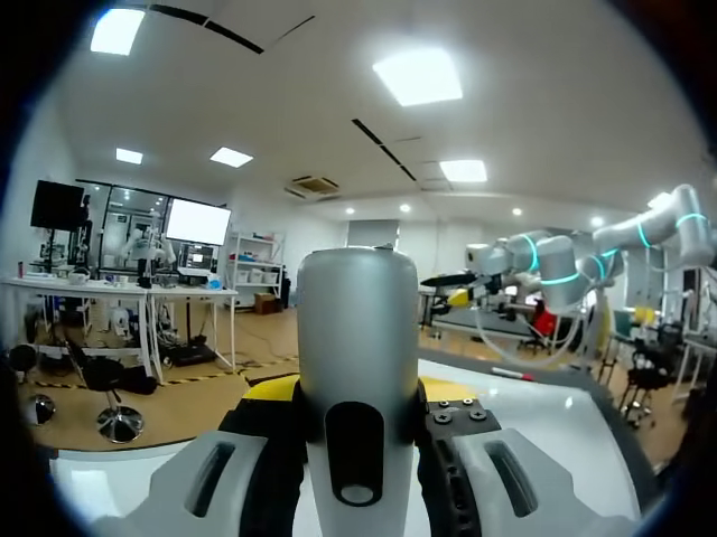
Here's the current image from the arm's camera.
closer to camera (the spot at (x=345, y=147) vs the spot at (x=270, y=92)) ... the spot at (x=270, y=92)
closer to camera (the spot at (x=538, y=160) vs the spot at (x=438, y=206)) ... the spot at (x=538, y=160)
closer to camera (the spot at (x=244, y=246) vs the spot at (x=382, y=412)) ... the spot at (x=382, y=412)
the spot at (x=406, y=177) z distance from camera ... 3.51 meters
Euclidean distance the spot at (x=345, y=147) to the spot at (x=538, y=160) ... 2.51 meters
